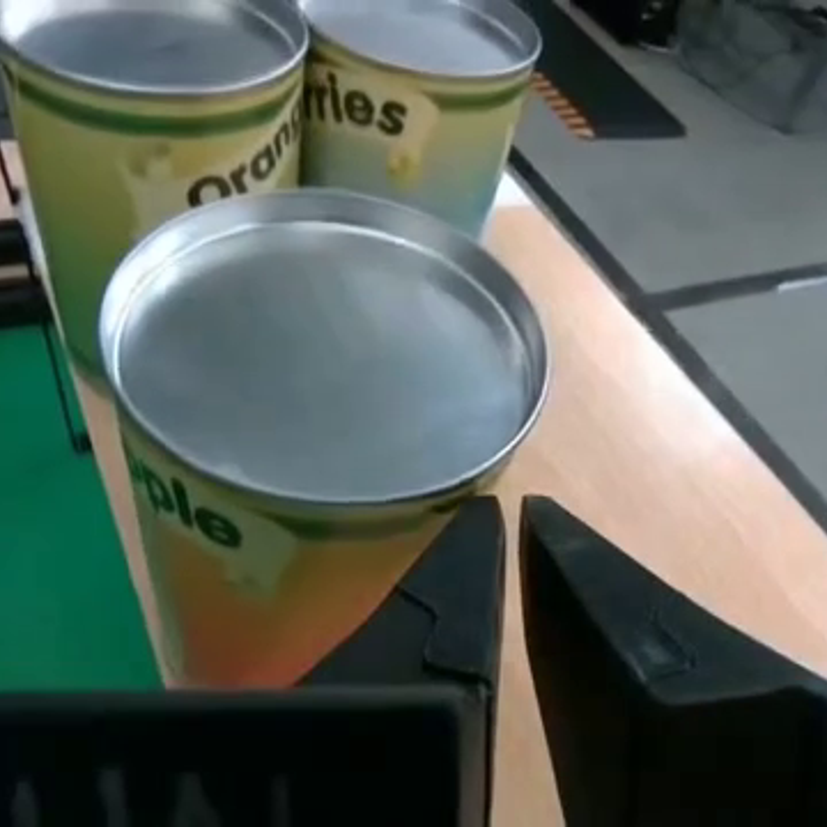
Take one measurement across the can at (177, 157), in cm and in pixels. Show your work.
True span ≈ 6.2 cm
Edges: (31, 192), (299, 129)
Span in pixels = √((299 - 31)² + (192 - 129)²) = 275 px
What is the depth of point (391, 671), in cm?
6.0
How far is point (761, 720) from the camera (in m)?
0.041
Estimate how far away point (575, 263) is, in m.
0.302
